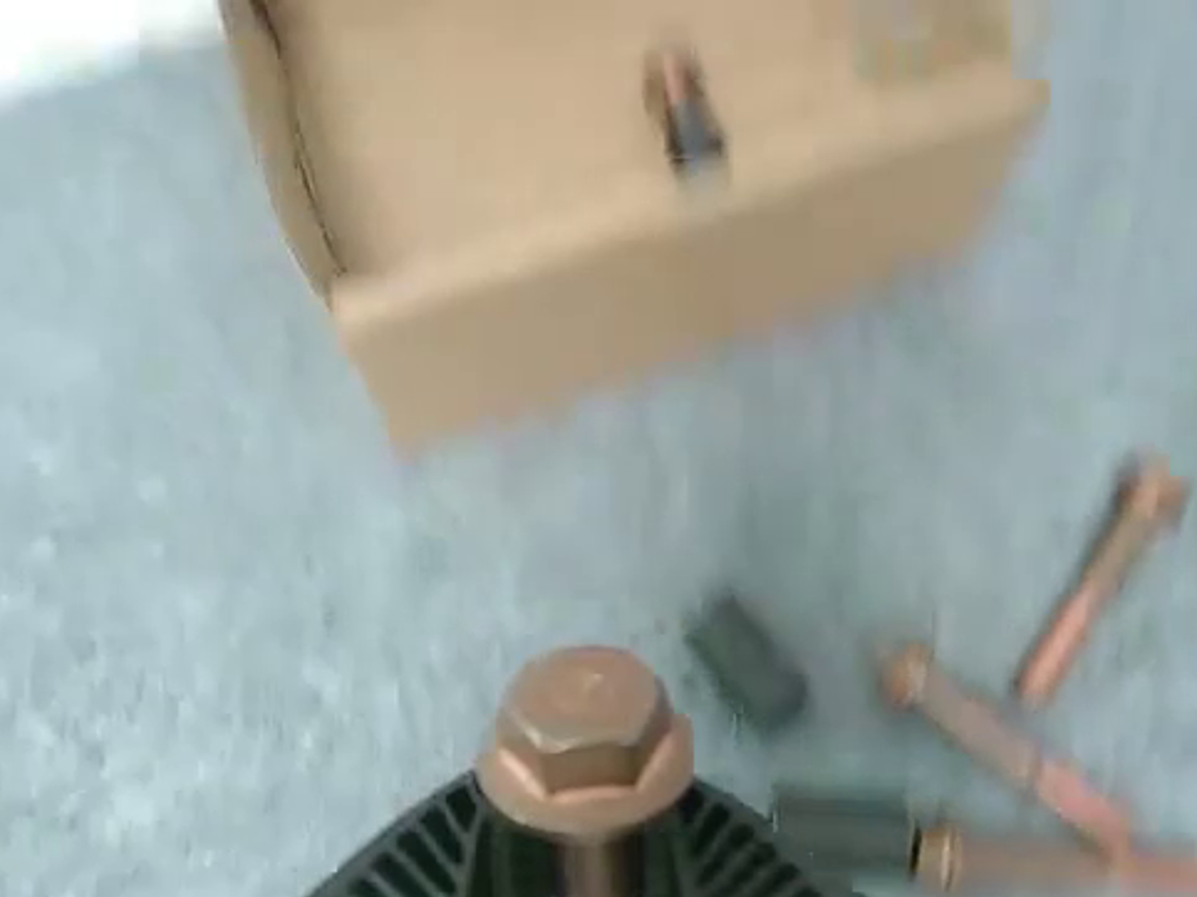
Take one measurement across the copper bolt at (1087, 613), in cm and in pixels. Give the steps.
Real size ≈ 7.6 cm
Edges: (1039, 704), (1167, 466)
Apparent size = √((1167 − 1039)² + (704 − 466)²) = 270 px
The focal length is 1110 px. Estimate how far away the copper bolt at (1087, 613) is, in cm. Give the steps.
Distance from the camera = focal length × real size ÷ apparent size = 1110 × 7.6 ÷ 270 = 31.2 cm
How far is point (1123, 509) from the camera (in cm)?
30.7
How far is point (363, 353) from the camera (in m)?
0.280
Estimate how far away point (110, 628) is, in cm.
31.3
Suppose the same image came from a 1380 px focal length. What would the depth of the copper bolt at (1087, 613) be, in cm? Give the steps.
Distance from the camera = focal length × real size ÷ apparent size = 1380 × 7.6 ÷ 270 = 38.8 cm
